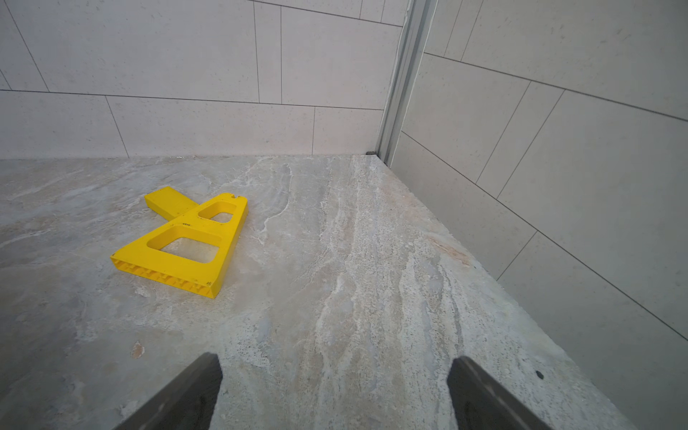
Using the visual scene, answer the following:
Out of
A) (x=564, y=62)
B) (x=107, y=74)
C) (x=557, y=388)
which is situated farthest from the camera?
(x=107, y=74)

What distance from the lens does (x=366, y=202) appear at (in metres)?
0.353

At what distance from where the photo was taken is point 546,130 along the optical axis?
0.820 feet

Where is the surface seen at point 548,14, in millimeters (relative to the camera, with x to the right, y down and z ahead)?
(208, -191, 236)

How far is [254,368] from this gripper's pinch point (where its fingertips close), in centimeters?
10.7

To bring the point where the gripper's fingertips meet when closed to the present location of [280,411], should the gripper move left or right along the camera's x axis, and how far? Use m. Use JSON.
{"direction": "left", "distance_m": 0.036}

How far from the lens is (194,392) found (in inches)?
3.06

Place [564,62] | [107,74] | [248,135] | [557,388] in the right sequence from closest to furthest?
[557,388], [564,62], [107,74], [248,135]

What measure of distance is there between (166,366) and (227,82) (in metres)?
0.352

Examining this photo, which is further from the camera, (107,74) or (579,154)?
(107,74)

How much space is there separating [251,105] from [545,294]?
18.05 inches

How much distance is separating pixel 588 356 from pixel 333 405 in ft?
0.806

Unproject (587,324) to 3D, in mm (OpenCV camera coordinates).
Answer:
(235, 87, 224)

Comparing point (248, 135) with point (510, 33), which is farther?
point (248, 135)

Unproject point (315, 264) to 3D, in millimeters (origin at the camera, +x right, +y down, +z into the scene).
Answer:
(-21, 40, 250)

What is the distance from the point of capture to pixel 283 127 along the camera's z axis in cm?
42.8

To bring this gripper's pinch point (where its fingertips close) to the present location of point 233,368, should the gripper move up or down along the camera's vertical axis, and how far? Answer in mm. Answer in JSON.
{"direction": "down", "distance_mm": 45}

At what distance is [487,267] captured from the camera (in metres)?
0.327

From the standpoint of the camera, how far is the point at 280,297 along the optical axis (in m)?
0.217

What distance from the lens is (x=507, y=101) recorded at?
0.286 m

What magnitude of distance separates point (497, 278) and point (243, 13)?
1.538 feet

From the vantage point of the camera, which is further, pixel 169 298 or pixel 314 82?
pixel 314 82

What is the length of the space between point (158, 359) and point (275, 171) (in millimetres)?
280

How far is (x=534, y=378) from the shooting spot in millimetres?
189

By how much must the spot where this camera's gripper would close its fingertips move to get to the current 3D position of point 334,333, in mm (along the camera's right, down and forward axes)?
(-2, 34, 103)

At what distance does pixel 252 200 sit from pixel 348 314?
0.643 ft

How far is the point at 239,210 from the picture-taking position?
27.7cm
